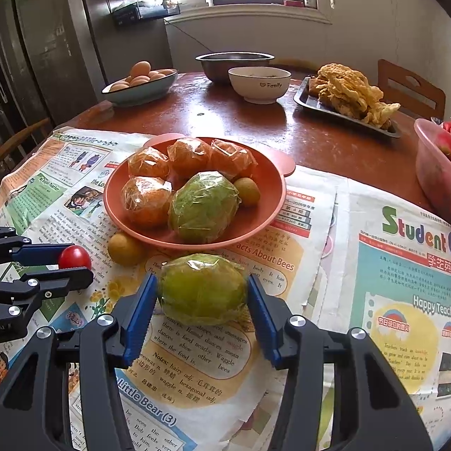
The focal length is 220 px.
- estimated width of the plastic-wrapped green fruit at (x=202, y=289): 47 mm.
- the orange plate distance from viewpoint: 160 mm.
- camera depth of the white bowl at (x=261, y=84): 285 mm.
